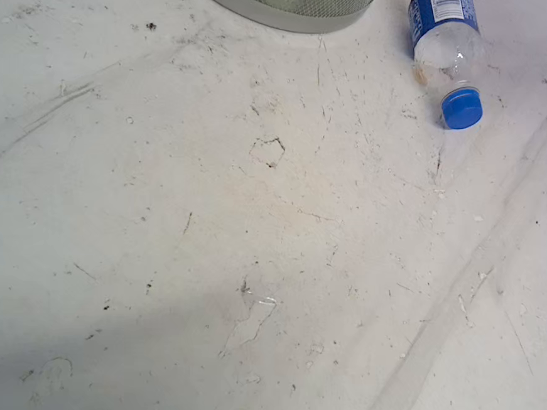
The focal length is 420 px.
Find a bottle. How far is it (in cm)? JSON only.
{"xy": [447, 43], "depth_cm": 34.9}
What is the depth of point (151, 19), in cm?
28.2
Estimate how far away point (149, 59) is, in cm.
26.8
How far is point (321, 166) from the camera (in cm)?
29.4
